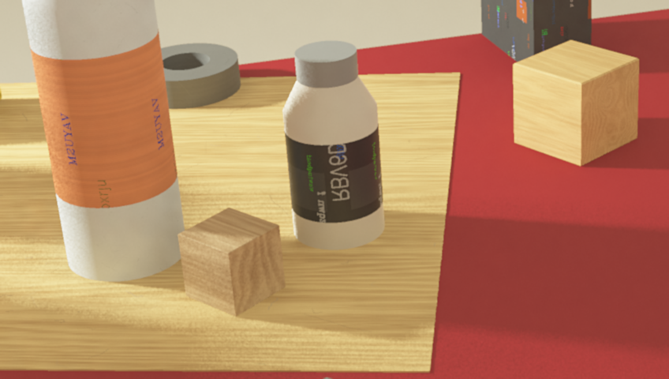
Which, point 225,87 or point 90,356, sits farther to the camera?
point 225,87

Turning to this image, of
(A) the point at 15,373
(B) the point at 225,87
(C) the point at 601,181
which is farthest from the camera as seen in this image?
(B) the point at 225,87

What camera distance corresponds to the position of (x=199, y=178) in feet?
2.553

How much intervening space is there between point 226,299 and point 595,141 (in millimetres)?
240

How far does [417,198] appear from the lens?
2.416 ft

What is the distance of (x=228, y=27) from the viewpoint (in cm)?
368.1

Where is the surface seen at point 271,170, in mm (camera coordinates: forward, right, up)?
(782, -35, 11)

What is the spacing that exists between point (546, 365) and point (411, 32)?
9.818 feet

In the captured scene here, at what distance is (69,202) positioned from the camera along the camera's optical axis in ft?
2.189

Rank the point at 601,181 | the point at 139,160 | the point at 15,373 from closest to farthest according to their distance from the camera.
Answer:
the point at 15,373 → the point at 139,160 → the point at 601,181

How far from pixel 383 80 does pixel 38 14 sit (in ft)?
1.028

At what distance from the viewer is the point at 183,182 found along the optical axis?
2.542 ft

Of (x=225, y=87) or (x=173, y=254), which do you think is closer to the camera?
(x=173, y=254)

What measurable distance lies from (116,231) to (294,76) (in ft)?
0.905

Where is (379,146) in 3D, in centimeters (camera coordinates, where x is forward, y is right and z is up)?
(68.7, 2.2, 2.1)

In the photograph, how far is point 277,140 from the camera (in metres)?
0.819

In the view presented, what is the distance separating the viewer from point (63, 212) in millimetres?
676

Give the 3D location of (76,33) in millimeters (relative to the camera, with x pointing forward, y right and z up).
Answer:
(623, -116, 70)

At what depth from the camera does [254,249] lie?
25.10 inches

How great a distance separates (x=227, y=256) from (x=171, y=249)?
6.8 centimetres

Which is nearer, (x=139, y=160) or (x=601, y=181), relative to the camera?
(x=139, y=160)

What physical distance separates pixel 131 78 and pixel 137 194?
5.8cm

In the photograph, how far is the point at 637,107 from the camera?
2.550 ft
